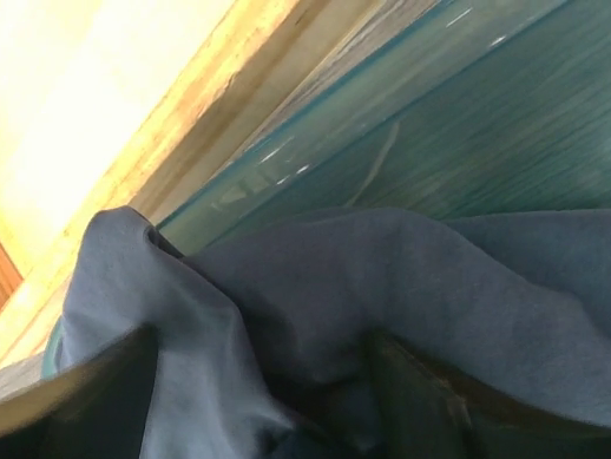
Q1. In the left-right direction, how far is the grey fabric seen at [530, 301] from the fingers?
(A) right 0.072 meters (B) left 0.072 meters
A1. A

